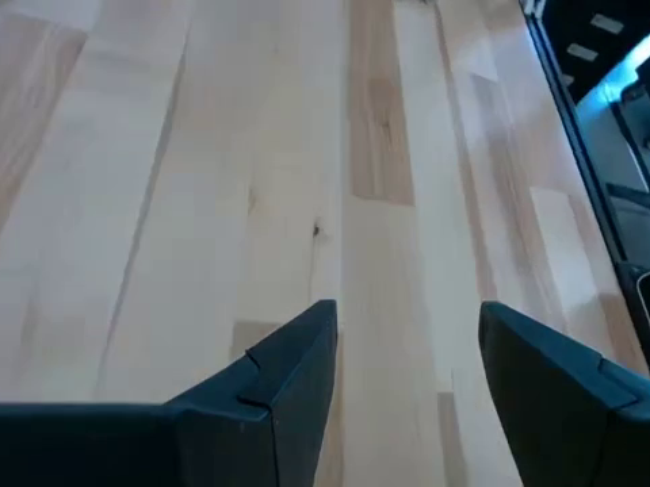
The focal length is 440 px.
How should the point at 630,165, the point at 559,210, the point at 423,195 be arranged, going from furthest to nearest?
1. the point at 630,165
2. the point at 559,210
3. the point at 423,195

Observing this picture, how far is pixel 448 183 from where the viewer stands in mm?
259

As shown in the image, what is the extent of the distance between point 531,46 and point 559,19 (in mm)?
204

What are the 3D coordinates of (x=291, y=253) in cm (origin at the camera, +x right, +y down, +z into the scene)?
(-1.5, 0.5, 20.5)

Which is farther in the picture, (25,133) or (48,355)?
(25,133)

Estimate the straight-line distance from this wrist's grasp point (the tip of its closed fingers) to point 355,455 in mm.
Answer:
88

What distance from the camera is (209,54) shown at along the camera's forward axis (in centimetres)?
25.2

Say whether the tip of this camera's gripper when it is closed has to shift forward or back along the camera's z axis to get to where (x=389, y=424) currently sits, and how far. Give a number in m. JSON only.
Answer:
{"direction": "forward", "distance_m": 0.071}

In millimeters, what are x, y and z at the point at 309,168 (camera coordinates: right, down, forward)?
(-7, -39, 233)

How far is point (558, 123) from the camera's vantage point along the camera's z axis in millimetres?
327

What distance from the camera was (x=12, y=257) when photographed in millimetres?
172

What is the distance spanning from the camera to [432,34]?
334mm

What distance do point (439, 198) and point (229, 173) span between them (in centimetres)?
11.7

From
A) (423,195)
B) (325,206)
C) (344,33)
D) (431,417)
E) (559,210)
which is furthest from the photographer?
(344,33)

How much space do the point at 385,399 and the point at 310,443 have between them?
4.30 inches

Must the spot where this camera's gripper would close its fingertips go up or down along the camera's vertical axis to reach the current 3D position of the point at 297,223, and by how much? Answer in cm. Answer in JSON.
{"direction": "up", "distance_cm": 3.0}

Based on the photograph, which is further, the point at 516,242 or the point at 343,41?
the point at 343,41

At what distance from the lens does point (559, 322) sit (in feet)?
0.76

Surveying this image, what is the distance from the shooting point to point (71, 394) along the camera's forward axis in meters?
0.15

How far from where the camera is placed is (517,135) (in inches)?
11.93

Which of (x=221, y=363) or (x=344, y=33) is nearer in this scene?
(x=221, y=363)

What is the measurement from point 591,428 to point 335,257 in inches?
6.19

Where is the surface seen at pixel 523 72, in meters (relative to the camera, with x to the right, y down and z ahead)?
(0.165, -0.143, 0.349)

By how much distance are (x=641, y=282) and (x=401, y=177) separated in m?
0.16

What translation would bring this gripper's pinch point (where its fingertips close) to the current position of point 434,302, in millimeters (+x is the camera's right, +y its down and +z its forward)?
(33, 9, 106)

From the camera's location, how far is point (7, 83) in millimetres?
207
